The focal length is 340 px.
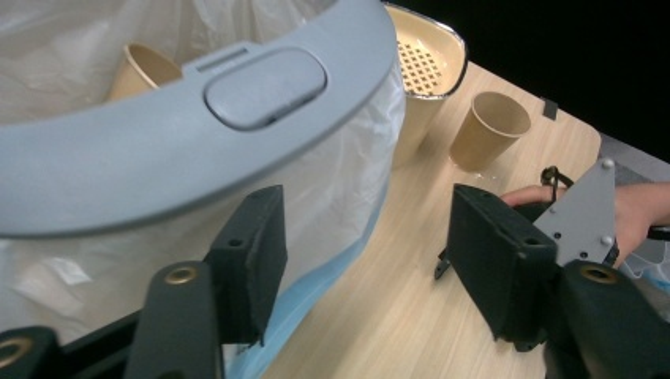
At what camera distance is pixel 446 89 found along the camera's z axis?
1.162ft

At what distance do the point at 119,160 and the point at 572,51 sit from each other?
1.113 meters

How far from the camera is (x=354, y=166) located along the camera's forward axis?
0.142m

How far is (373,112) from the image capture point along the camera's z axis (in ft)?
0.439

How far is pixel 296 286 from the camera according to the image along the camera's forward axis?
0.159 m

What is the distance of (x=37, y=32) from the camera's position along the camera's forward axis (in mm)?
194

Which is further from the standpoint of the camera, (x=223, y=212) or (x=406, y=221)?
(x=406, y=221)

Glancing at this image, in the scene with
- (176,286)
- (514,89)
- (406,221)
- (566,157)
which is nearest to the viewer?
(176,286)

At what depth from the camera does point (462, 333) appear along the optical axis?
324 mm

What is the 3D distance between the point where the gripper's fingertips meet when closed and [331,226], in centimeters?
4.2

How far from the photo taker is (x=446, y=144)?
1.511 ft

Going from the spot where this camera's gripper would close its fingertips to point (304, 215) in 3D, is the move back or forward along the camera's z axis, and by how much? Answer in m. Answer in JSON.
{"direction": "forward", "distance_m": 0.023}

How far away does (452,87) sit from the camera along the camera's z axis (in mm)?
332

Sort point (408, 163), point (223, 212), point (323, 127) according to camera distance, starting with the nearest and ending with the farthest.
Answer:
point (223, 212) → point (323, 127) → point (408, 163)

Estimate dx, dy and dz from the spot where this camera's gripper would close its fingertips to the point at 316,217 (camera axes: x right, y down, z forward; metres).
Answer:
(-0.017, 0.004, 0.029)

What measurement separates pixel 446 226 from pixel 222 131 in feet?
1.103

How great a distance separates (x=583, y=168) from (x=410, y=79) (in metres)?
0.320

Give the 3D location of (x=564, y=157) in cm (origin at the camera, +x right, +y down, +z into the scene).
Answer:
(33.6, -4.8, 49.8)

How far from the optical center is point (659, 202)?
0.316m

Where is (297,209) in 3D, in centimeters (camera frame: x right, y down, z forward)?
(-1.4, 0.7, 13.1)

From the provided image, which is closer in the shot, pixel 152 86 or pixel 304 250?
pixel 304 250

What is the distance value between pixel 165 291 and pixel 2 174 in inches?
2.06

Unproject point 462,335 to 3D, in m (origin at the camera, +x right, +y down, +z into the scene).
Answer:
(0.120, 0.138, 0.323)

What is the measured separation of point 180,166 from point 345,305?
0.863ft

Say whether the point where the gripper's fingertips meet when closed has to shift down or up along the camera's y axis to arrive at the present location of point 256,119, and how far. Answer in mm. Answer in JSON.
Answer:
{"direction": "up", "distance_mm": 28}

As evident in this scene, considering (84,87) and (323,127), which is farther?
(84,87)

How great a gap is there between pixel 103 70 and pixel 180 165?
0.645 ft
